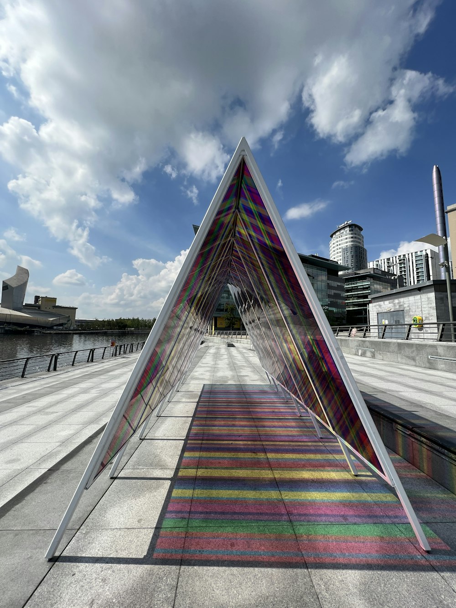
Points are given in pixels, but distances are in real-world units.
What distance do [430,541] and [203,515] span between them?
2581 millimetres

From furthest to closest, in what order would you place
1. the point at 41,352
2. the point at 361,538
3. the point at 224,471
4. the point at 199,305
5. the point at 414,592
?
the point at 41,352, the point at 199,305, the point at 224,471, the point at 361,538, the point at 414,592

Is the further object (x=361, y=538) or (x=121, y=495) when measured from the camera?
(x=121, y=495)

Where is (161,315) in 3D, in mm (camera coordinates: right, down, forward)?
(-749, 128, 2947)

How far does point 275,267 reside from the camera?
156 inches

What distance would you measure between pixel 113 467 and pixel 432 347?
13.9m

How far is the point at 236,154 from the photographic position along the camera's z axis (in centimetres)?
297

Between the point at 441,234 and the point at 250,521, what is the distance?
57.1 metres

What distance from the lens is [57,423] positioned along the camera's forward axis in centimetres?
650

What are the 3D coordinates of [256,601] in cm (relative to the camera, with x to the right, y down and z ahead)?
(24, 253, 223)

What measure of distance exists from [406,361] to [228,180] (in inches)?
598

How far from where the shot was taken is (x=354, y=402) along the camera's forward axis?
2.96 meters

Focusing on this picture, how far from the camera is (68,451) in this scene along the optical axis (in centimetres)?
497

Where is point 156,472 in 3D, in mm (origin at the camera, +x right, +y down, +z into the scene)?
(-1177, 2758, 4309)

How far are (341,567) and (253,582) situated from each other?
0.89 meters

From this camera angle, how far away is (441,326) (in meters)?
12.9

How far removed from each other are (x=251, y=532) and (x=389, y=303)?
2656 centimetres

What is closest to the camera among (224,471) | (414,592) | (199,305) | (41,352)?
(414,592)

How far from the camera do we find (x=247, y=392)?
10.0 m

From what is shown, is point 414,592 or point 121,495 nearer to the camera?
point 414,592

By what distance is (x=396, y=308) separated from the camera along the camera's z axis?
2370 centimetres

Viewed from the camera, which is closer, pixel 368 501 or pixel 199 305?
pixel 368 501

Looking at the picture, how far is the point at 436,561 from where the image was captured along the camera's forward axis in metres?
2.64
